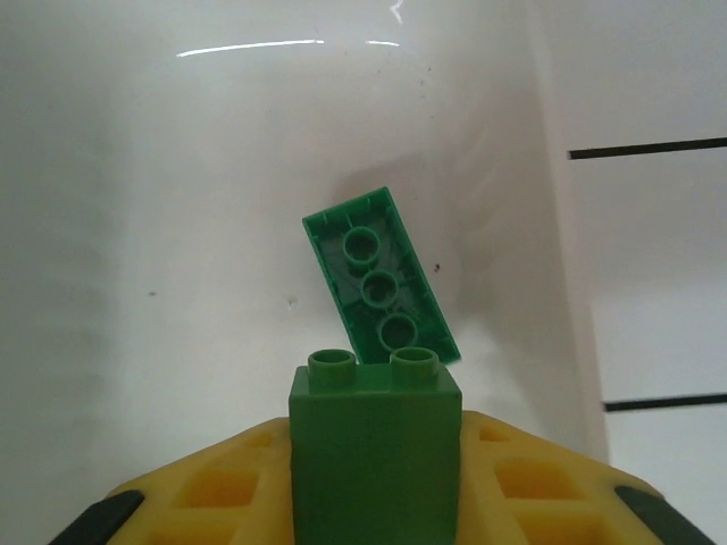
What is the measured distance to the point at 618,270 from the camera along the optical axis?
174mm

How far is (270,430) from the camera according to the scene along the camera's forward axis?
8.3 cm

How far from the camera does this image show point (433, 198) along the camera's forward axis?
177 mm

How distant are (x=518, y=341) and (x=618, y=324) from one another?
0.129ft

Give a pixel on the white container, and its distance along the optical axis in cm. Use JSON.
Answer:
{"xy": [172, 227], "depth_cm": 17.6}

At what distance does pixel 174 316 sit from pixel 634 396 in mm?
177

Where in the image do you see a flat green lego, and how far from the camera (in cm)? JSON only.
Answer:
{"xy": [381, 278], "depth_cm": 15.0}

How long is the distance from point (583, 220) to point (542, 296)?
3.5 centimetres

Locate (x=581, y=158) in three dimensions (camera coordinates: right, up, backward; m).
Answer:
(0.089, 0.049, -0.182)

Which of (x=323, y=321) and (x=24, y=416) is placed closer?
(x=24, y=416)

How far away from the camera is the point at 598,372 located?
169 millimetres

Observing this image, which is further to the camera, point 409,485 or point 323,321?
point 323,321

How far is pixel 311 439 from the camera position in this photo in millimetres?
76

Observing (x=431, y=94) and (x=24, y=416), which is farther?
(x=431, y=94)

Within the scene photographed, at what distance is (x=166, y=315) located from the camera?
171 mm

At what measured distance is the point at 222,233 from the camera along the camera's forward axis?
177 millimetres

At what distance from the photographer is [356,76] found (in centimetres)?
18.0

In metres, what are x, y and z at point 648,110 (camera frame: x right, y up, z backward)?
(0.118, 0.069, -0.184)

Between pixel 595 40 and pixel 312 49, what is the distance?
4.75 inches
